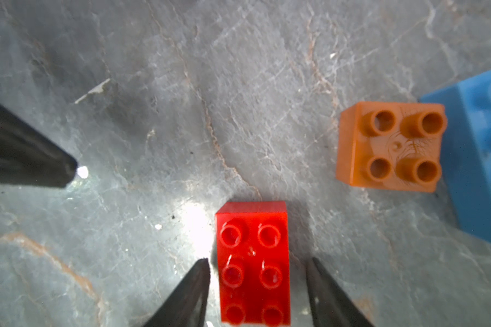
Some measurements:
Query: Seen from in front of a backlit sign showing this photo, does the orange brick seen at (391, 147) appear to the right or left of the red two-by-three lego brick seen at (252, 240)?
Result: right
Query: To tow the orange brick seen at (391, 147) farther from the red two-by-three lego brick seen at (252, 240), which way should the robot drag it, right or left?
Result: right
